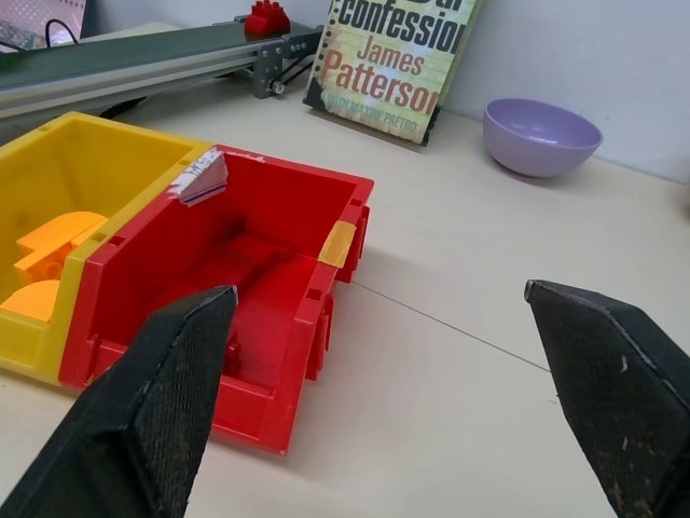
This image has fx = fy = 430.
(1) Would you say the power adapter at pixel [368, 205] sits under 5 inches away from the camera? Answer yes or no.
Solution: There isn't a power adapter in this view.
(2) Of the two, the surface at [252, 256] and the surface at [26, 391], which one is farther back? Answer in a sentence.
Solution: Of the surface at [252, 256] and the surface at [26, 391], the camera is farther from the surface at [252, 256].
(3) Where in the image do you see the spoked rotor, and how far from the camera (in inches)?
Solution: I'd need a view that shows the spoked rotor, and this one doesn't.
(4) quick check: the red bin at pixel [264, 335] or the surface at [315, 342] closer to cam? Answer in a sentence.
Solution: Checking the red bin at pixel [264, 335] against the surface at [315, 342], the one with less depth is the surface at [315, 342].
